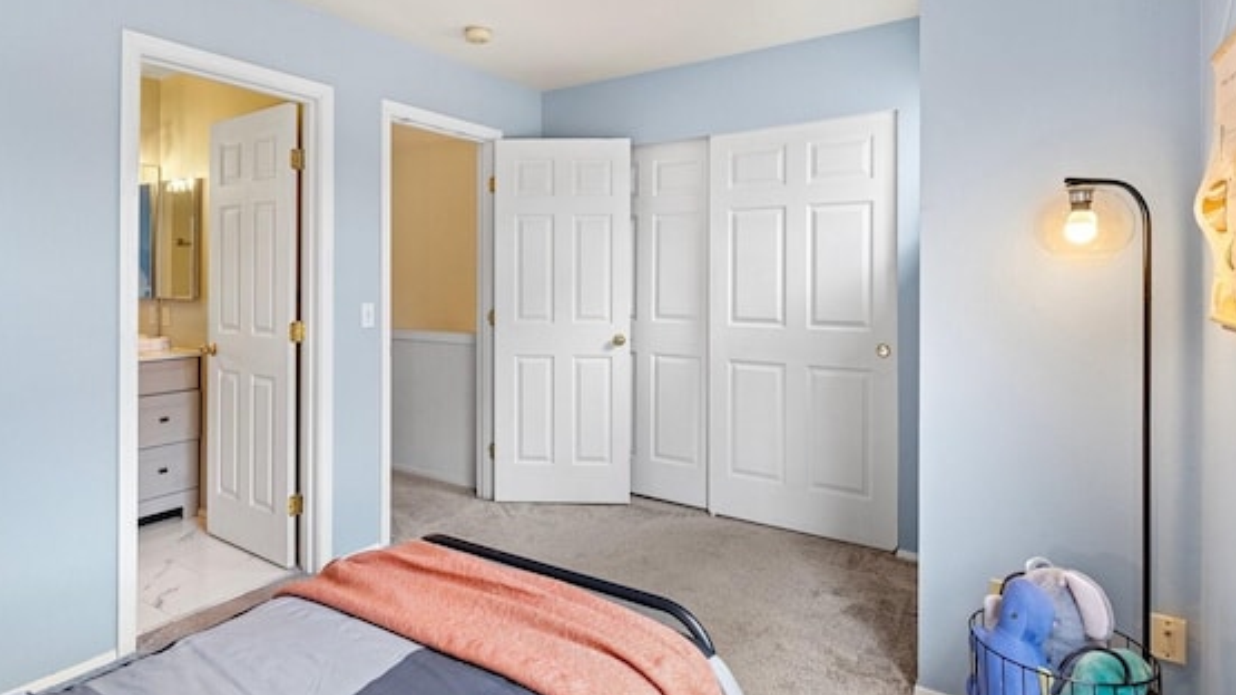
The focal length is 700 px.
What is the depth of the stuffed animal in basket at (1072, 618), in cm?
165.8
